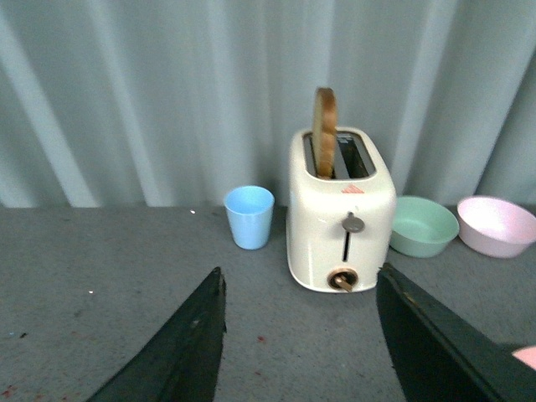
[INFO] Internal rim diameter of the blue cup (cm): 7.7 centimetres
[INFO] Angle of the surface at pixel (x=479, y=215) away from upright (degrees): 44 deg
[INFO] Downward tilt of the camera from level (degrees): 34 deg
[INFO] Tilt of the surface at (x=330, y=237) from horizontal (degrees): 89 deg
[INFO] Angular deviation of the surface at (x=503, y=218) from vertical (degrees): 43 deg
